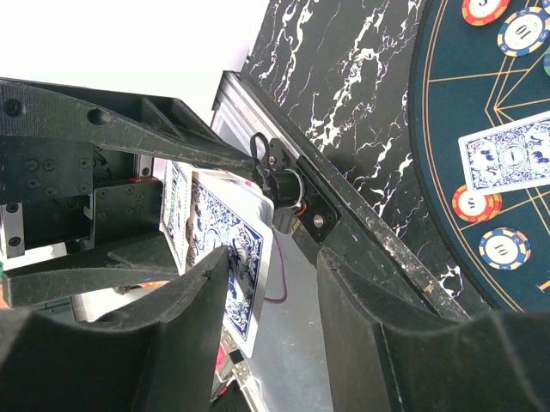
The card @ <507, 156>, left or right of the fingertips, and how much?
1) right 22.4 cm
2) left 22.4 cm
1
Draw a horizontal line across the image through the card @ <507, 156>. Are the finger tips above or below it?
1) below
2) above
1
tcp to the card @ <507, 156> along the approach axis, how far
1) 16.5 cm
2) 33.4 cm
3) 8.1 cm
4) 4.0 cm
1
